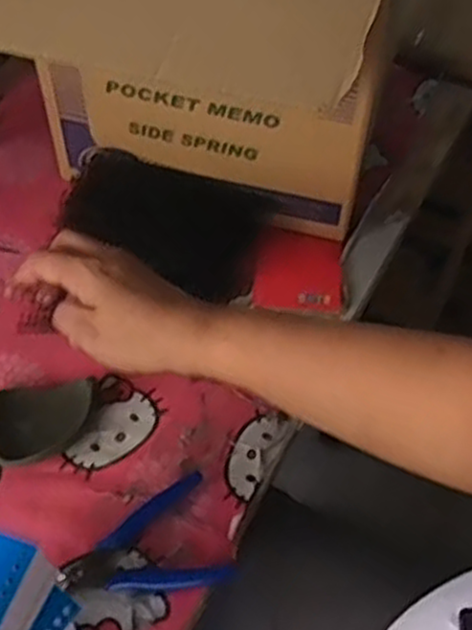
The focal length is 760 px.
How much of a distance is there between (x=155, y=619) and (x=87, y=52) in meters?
0.39

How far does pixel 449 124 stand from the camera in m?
0.87

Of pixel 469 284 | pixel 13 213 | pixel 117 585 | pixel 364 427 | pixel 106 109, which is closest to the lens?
pixel 364 427

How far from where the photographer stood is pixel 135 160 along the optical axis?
2.390 ft

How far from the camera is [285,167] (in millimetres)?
689

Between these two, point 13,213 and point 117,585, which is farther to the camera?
point 13,213

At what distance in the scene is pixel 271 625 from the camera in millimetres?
580

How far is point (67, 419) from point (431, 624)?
0.39 meters

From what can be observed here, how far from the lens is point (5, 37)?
504 millimetres

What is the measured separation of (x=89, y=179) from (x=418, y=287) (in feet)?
2.28

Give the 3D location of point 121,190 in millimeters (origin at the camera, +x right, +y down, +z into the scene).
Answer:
(-108, -117, 716)

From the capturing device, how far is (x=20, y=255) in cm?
73.2

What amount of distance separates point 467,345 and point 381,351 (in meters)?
0.05

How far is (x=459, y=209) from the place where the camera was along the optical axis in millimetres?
1174

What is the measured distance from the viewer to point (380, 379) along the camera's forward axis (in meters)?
0.44

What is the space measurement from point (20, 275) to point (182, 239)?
247 millimetres

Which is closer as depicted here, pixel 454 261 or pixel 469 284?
pixel 454 261

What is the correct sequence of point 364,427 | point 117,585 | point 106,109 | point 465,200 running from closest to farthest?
point 364,427 < point 117,585 < point 106,109 < point 465,200

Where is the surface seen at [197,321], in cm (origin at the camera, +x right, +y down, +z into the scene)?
(-2.3, 0.4, 46.5)

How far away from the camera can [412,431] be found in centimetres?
44.0

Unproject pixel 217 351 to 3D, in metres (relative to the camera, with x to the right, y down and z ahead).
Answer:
(-0.011, 0.022, 0.458)

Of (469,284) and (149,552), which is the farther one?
(469,284)

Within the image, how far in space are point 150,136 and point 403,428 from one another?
39.2cm
